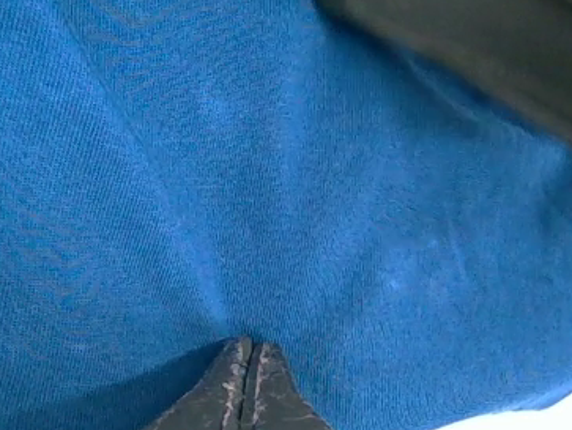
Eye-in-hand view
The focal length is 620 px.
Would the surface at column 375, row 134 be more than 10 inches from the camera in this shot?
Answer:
No.
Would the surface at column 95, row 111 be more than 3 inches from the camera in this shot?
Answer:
Yes.
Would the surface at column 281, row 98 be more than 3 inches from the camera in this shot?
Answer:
Yes.
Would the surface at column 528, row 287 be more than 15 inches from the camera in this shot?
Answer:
No.
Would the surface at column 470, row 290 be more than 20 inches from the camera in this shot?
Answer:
No.
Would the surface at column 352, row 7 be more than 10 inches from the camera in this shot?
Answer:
No.
